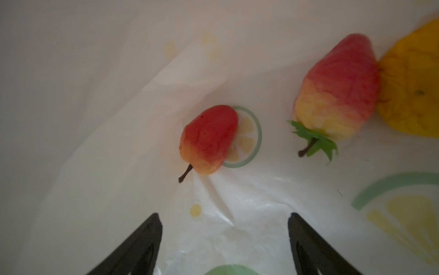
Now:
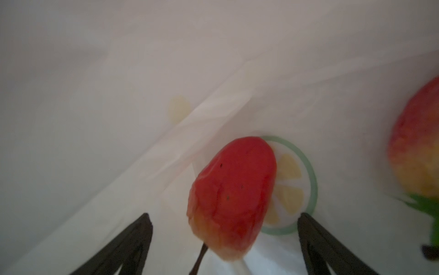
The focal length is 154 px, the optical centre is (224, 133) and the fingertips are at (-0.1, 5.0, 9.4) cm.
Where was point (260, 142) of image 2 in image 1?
[228, 108]
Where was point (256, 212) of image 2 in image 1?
[220, 141]
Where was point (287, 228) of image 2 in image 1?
[243, 162]
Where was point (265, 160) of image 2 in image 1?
[230, 116]
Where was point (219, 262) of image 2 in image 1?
[198, 186]
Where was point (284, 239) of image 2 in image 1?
[241, 169]
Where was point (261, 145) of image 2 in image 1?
[229, 109]
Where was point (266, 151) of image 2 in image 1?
[231, 112]
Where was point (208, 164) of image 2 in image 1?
[194, 118]
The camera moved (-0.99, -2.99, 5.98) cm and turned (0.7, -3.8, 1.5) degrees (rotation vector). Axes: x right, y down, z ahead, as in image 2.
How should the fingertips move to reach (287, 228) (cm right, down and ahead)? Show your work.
Same point in image 1: (243, 162)
Lens distortion: small
Corrected for the turn = (243, 162) rotated by (-0.7, 3.8, -1.5) degrees = (254, 164)
Disparity in y = 164 - 228 = -64 px
Pixels from centre = 164 - 133 = 31 px
Depth = (focal length · move down - pixels from centre · move ahead) / disparity = (154 · (-2.99) - 31 · 5.98) / (-64) = (-460.46 - 185.38) / (-64) = -645.84 / (-64) = 10.1 cm
Right of the camera ≈ 4.1 cm
Down from the camera ≈ 5.8 cm
Offset = (right, down, depth) - fingertips = (4.1, 5.8, 10.1) - (-0.1, 5.0, 9.4) = (4.2, 0.8, 0.7) cm
Between the fingers? maybe
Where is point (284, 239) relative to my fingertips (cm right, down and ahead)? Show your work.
Same point in image 1: (241, 169)
Lens distortion: small
Corrected for the turn = (241, 169) rotated by (-0.7, 3.8, -1.5) degrees = (252, 171)
Disparity in y = 171 - 239 = -68 px
Pixels from centre = 171 - 133 = 38 px
Depth = (focal length · move down - pixels from centre · move ahead) / disparity = (154 · (-2.99) - 38 · 5.98) / (-68) = (-460.46 - 227.24) / (-68) = -687.7 / (-68) = 10.1 cm
Right of the camera ≈ 4.0 cm
Down from the camera ≈ 6.5 cm
Offset = (right, down, depth) - fingertips = (4.0, 6.5, 10.1) - (-0.1, 5.0, 9.4) = (4.1, 1.5, 0.7) cm
Between the fingers? maybe
